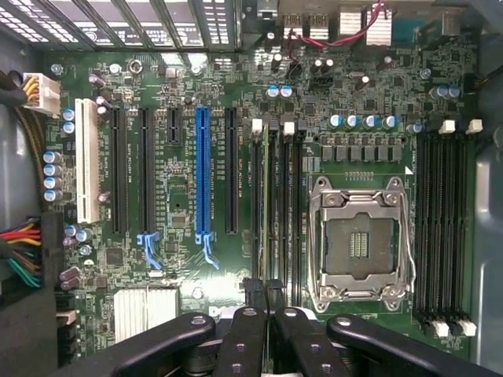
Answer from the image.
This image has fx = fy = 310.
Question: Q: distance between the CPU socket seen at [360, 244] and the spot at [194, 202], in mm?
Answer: 128

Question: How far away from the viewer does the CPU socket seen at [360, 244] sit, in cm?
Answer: 23.1

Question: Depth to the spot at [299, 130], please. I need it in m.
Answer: 0.211

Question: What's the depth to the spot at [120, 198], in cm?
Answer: 22.2

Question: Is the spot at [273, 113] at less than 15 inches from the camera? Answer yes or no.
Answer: yes

